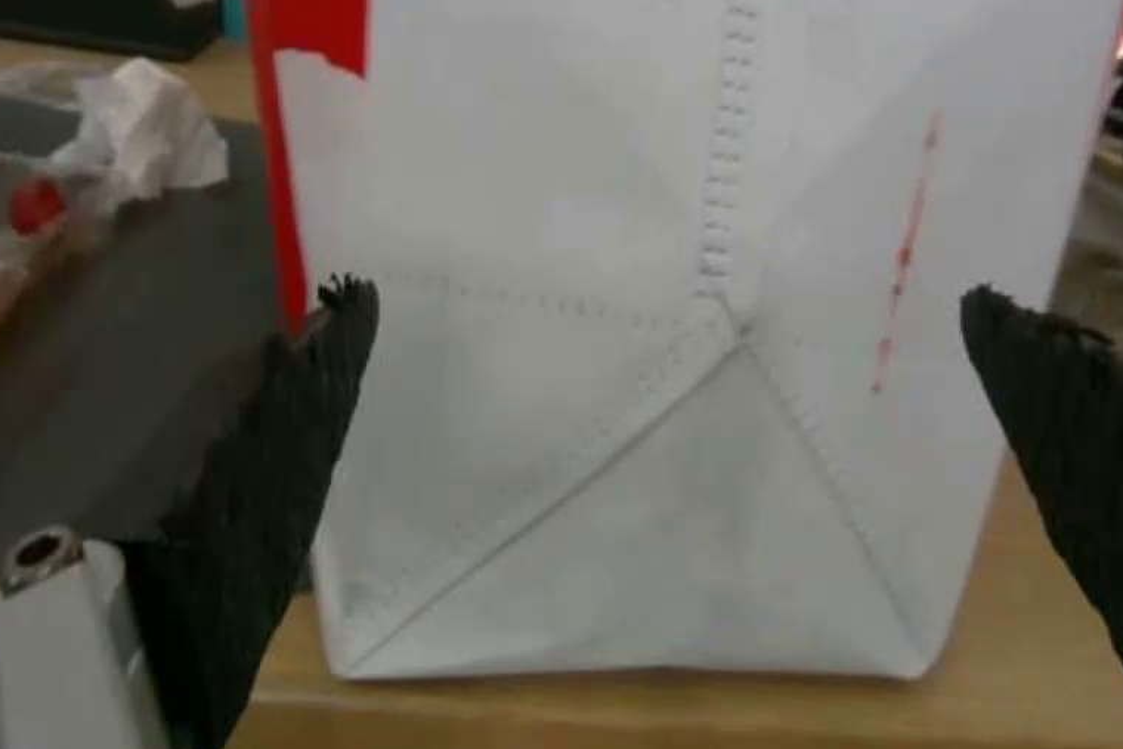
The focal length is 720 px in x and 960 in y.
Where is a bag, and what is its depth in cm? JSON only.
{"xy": [673, 219], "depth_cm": 18.7}
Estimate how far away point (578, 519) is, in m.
0.20
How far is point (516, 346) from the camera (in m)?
0.19
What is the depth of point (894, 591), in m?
0.23
